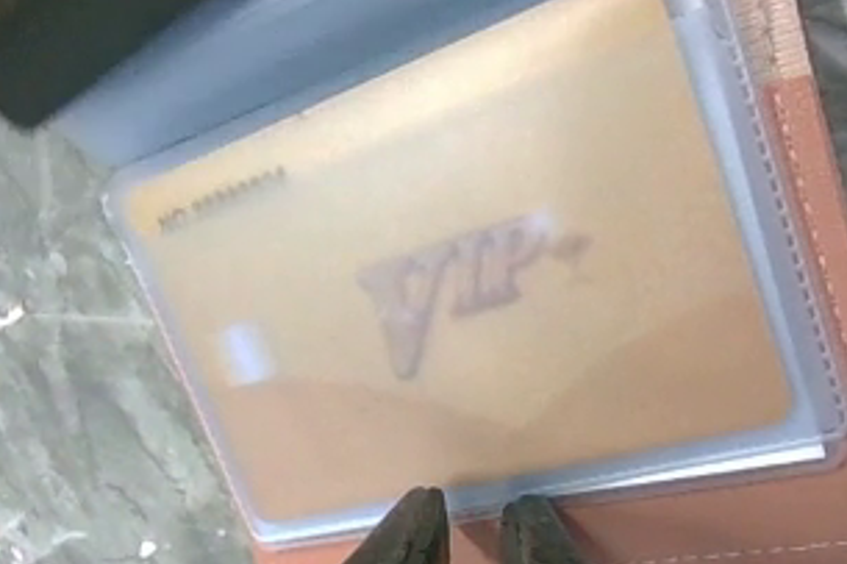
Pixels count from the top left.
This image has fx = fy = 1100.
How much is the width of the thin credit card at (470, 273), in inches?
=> A gripper closing on the thin credit card at (470, 273) needs an opening of about 2.1 in.
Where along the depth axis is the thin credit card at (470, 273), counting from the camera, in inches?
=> The camera is separated from the thin credit card at (470, 273) by 5.4 in.
